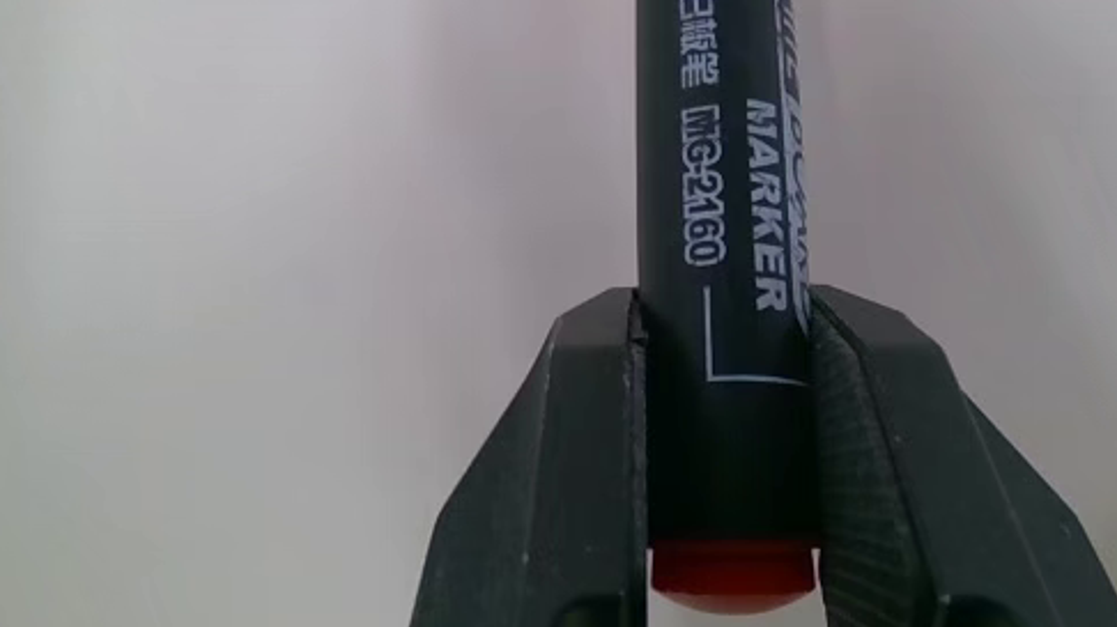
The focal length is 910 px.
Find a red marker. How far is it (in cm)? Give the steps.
Location: (725, 132)
Opposite edges: (638, 155), (803, 148)
Size in pixels = sqrt((803 - 638)**2 + (155 - 148)**2) = 165 px
Physical size ~ 1.7 cm
Distance = focal length * physical size / size in pixels = 910 * 1.7 / 165 = 9.4 cm
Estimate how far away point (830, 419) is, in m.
0.080
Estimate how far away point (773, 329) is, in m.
0.086
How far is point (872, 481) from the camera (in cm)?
6.7
